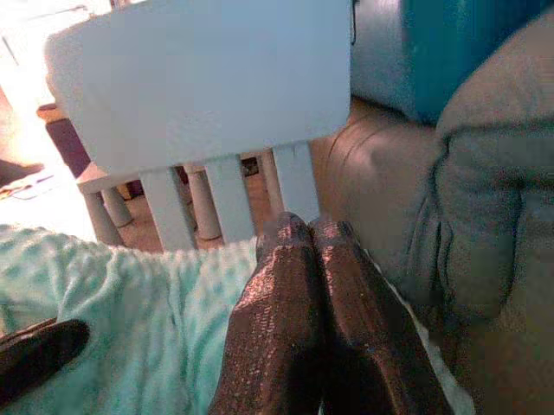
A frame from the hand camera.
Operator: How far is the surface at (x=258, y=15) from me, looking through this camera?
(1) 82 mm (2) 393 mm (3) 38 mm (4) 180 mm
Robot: (2) 393 mm
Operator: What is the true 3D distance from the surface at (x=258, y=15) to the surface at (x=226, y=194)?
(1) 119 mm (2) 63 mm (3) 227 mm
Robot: (3) 227 mm
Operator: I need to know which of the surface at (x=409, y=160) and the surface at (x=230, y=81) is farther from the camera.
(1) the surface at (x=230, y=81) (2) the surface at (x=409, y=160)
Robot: (1) the surface at (x=230, y=81)
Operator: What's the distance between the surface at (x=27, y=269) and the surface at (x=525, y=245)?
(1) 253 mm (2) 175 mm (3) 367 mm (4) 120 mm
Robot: (3) 367 mm
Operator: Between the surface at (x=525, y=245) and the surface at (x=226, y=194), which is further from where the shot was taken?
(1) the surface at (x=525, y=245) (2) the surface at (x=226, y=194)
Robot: (2) the surface at (x=226, y=194)
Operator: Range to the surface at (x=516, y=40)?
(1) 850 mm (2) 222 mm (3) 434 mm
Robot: (2) 222 mm
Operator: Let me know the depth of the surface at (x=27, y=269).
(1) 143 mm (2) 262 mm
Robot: (2) 262 mm
